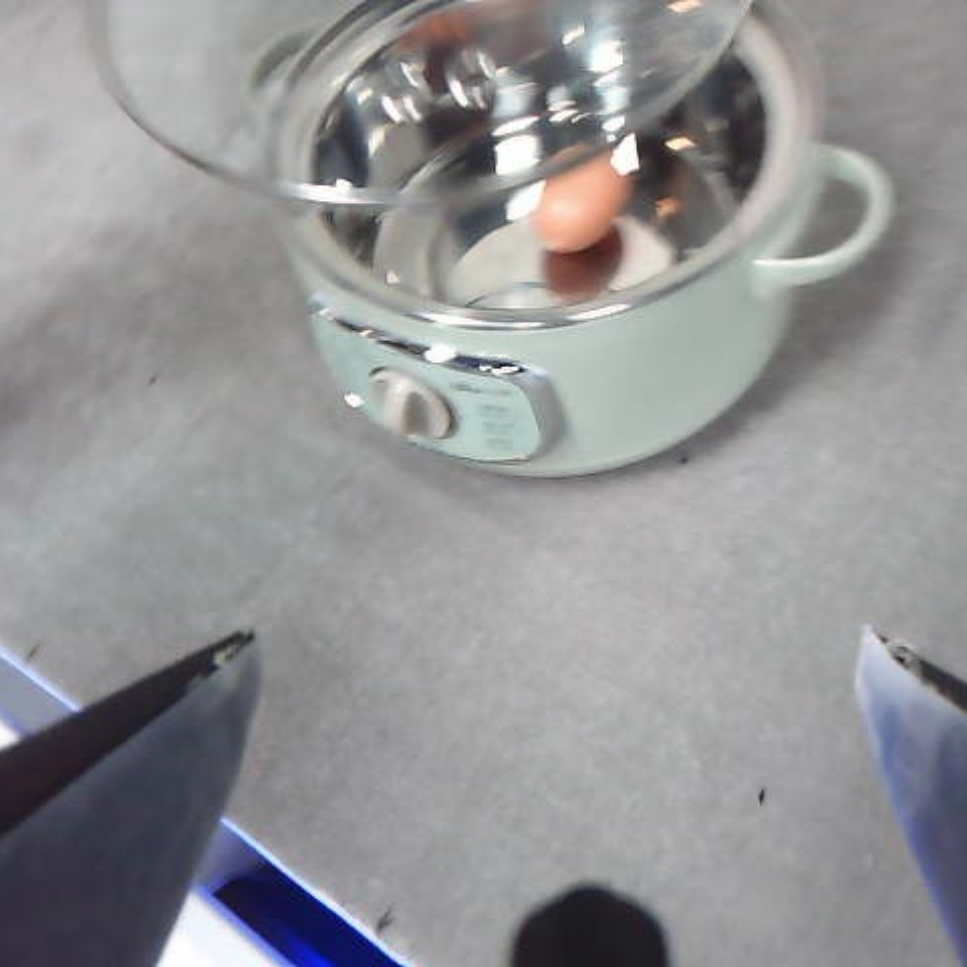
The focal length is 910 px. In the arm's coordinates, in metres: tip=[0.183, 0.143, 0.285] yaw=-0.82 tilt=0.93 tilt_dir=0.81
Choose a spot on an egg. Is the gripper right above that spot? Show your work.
Egg: pixel (585, 204)
Going straight down, the gripper lands at: (619, 906)
Error right in the image: about -0.012 m
Error up in the image: about 0.322 m
Image right, in the arm's axes = (cos(yaw), sin(yaw)) = (cos(-0.82), sin(-0.82)) = (0.682, -0.731)
Image up, in the arm's axes = (-sin(yaw), cos(yaw)) = (0.731, 0.682)
Move = error right * image right + error up * image up = -0.012 * (0.682, -0.731) + 0.322 * (0.731, 0.682) = (0.227, 0.228) m
Target = tip + move = (0.183, 0.143) + (0.227, 0.228) = (0.410, 0.371) m
Length of the move = sqrt(0.227^2 + 0.228^2) = 0.322 m
Lined up (within 0.02 m)? 0.322 >= 0.02, so no
